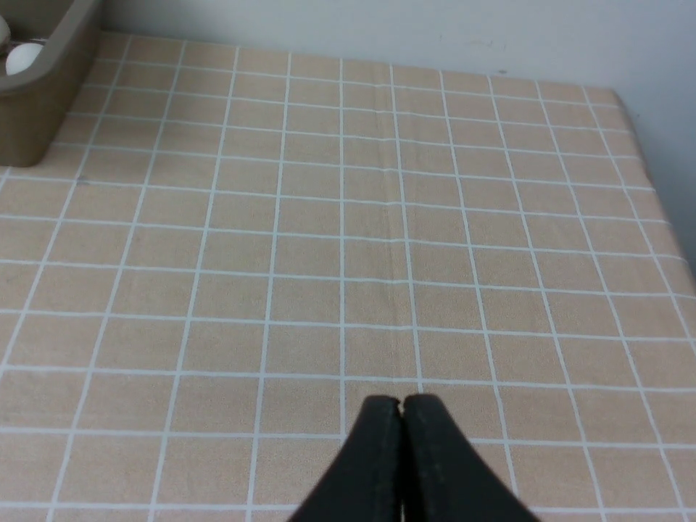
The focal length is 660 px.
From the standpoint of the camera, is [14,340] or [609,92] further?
[609,92]

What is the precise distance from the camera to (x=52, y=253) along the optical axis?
0.437 m

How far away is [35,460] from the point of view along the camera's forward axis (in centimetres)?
34.5

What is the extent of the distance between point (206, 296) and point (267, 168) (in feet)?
0.434

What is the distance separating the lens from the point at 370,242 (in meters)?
0.472

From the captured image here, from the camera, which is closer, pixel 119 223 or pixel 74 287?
pixel 74 287

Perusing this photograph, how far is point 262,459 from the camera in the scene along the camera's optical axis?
356mm

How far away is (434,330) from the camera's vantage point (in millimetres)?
425

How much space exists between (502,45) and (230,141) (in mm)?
276

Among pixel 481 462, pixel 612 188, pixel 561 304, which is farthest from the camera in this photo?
pixel 612 188

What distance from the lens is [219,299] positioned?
0.425 meters

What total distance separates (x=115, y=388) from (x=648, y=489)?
0.305m

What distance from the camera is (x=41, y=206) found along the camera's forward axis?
0.463 m

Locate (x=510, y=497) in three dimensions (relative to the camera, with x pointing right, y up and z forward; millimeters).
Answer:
(20, -29, 80)

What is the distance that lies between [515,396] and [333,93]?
0.325 m

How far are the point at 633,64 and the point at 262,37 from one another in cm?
35.4

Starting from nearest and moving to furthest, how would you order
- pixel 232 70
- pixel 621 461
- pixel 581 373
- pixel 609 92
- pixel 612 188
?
pixel 621 461
pixel 581 373
pixel 612 188
pixel 232 70
pixel 609 92

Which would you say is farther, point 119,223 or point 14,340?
point 119,223

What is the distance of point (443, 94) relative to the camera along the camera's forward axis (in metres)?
0.608

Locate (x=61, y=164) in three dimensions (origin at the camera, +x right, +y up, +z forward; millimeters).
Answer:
(-208, 70, 494)

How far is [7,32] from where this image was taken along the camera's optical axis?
1.856 feet

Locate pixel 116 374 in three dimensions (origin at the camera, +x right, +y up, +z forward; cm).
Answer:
(-13.2, -6.5, 38.2)

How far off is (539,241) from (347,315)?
166 millimetres
